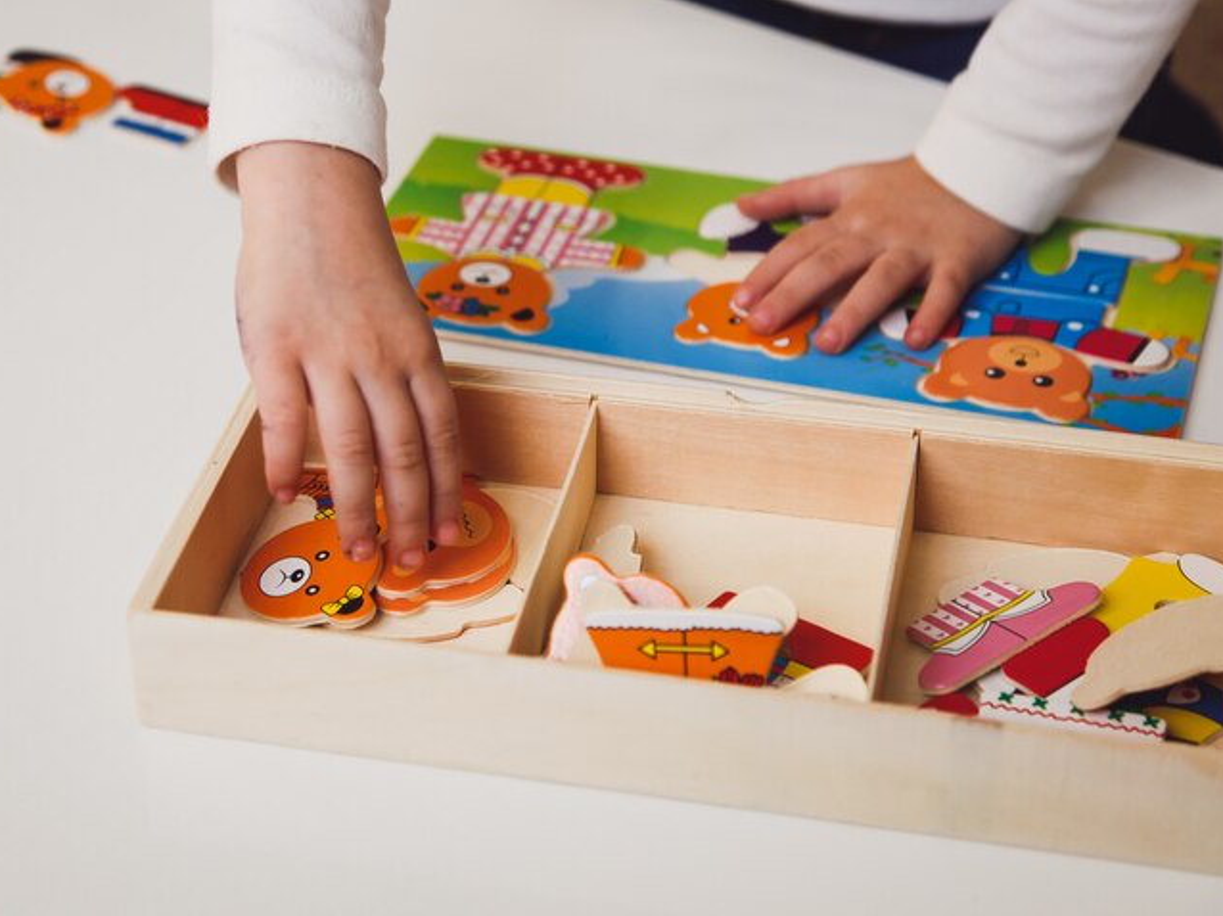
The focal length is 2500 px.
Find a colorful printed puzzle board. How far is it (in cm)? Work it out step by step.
Pixel: (700, 246)
Endpoints: (395, 229), (1200, 349)
Size in pixels = √((1200 - 395)² + (349 - 229)²) = 814 px
Real size ≈ 24.8 cm
Depth = focal length · real size / size in pixels = 2500 · 24.8 / 814 = 76.2 cm
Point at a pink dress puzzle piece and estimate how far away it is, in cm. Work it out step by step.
Pixel: (992, 627)
Endpoints: (919, 673), (1093, 585)
Size in pixels = √((1093 - 919)² + (673 - 585)²) = 195 px
Real size ≈ 4.9 cm
Depth = focal length · real size / size in pixels = 2500 · 4.9 / 195 = 62.8 cm
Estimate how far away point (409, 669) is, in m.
0.587
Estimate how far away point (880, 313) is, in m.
0.748
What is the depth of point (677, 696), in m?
0.577
